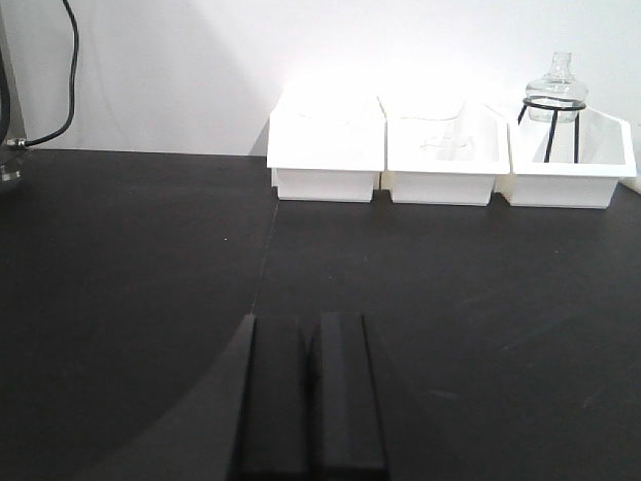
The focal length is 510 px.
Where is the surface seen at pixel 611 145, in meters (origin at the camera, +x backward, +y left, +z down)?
(-0.686, -0.387, -0.127)

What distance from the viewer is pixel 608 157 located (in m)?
0.69

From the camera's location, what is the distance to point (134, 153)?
86.2cm

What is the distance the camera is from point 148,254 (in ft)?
1.78

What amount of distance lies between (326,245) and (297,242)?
1.31 inches

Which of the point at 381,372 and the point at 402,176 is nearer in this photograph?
the point at 381,372

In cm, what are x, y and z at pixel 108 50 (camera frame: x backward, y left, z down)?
(-80.4, 34.0, -30.5)

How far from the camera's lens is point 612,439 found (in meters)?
0.34

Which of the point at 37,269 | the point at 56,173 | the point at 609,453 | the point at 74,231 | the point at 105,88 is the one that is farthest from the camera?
the point at 105,88

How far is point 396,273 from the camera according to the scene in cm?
52.5

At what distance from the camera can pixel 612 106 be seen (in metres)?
0.84

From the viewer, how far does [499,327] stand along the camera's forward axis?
0.45 meters

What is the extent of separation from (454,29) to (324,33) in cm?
20.3

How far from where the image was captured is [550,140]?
26.93 inches

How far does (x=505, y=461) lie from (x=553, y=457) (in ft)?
0.10

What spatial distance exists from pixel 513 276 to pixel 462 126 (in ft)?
1.13

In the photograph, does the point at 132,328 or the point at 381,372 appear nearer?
the point at 381,372

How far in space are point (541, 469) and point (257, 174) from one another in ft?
1.90

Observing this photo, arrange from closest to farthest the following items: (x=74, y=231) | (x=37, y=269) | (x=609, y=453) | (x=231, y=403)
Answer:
(x=231, y=403) → (x=609, y=453) → (x=37, y=269) → (x=74, y=231)

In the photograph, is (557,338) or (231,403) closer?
(231,403)

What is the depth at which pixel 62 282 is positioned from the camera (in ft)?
1.59

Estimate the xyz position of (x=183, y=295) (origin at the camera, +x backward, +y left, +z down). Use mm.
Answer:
(-475, 127, 51)

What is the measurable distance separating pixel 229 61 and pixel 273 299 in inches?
19.40
